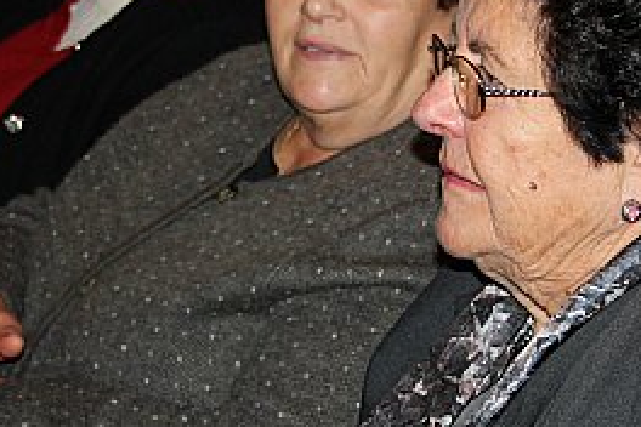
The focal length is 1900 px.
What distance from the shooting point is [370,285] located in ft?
5.89

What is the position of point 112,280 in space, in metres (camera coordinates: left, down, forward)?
(0.22, 0.07, 2.00)

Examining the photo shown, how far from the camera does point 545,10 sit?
1.39 metres

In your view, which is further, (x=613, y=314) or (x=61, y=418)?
(x=61, y=418)

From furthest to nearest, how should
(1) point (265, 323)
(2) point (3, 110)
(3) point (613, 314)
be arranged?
(2) point (3, 110)
(1) point (265, 323)
(3) point (613, 314)

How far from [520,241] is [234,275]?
50 centimetres

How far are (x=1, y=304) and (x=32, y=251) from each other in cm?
11

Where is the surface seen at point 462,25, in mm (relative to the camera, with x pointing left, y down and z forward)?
(-109, -145, 1459)

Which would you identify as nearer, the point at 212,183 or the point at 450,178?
the point at 450,178

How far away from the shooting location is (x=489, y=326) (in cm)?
156

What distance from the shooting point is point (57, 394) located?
6.21ft

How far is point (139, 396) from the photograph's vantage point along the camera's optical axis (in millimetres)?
1876

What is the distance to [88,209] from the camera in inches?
84.9

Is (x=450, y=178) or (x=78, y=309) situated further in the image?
(x=78, y=309)

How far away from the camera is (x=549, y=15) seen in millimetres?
1386

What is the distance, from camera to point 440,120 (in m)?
1.49

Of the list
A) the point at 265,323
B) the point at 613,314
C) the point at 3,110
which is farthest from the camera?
the point at 3,110

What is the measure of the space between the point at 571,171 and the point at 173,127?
0.83m

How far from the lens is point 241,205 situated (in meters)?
1.96

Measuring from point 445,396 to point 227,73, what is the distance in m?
0.76

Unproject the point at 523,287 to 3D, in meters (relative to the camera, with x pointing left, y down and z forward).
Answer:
(-0.16, 0.06, 1.49)

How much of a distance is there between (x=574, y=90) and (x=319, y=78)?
61cm

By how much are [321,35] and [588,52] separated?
0.62m
